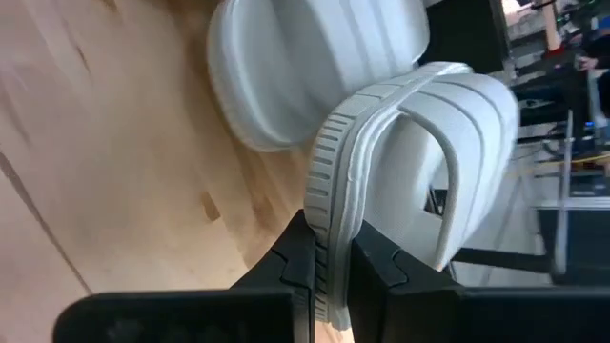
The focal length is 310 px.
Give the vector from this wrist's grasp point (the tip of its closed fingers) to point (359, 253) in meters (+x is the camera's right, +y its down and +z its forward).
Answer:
(0.003, 0.002, -0.034)

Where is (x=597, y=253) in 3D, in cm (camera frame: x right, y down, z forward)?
(379.8, 109.7, 396.3)

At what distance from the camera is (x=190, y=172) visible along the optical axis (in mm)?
210

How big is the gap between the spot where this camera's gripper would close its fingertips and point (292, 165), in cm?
17.0

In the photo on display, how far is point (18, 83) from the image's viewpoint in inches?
5.97

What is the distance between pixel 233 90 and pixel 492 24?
2.504 m

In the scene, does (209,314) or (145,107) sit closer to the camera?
(209,314)

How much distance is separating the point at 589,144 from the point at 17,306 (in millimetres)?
3389

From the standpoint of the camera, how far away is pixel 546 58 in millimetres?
2486

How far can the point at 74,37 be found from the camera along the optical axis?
16.9 centimetres

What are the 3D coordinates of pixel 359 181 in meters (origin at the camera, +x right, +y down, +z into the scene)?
(0.016, 0.004, 0.088)

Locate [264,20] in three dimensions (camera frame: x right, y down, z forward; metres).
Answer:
(-0.022, -0.087, 0.181)

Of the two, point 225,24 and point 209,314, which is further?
point 225,24

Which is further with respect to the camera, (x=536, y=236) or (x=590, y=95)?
(x=536, y=236)

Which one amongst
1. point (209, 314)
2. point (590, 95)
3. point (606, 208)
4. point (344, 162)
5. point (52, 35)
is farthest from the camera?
point (606, 208)

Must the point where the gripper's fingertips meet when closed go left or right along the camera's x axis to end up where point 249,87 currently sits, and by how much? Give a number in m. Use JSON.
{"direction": "left", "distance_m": 0.044}

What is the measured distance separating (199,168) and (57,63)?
0.096 m

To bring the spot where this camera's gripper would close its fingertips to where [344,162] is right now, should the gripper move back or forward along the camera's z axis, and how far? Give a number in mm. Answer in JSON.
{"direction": "back", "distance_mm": 20}

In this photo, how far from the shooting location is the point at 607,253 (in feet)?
12.833

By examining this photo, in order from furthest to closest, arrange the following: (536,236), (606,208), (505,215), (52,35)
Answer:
(536,236), (606,208), (505,215), (52,35)

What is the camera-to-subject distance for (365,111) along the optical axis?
0.104 meters

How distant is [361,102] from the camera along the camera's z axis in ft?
0.366

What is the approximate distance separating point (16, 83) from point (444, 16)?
2.631m

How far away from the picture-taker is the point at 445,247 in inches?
4.68

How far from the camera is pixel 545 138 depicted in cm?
273.0

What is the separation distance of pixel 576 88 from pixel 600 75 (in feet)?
0.494

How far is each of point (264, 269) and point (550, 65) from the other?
3266mm
